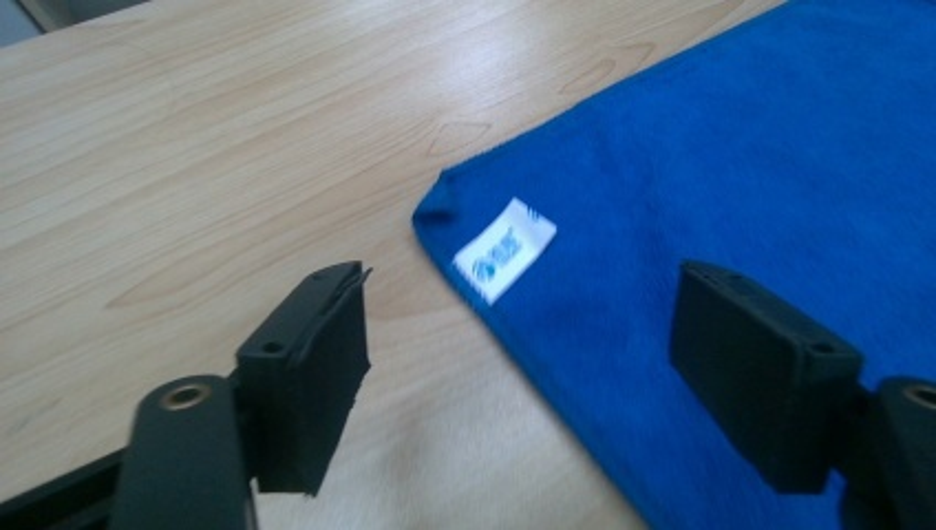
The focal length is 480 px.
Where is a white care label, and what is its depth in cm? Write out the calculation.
Location: (502, 252)
Opposite edges: (487, 230), (526, 269)
Size in the image = √((526 - 487)² + (269 - 230)²) = 55 px
Real size ≈ 2.1 cm
Depth = focal length × real size / size in the image = 480 × 2.1 / 55 = 18.3 cm
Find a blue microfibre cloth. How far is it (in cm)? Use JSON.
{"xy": [745, 162], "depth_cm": 19.0}
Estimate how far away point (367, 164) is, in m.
0.194
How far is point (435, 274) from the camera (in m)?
0.166
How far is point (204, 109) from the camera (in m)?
0.212
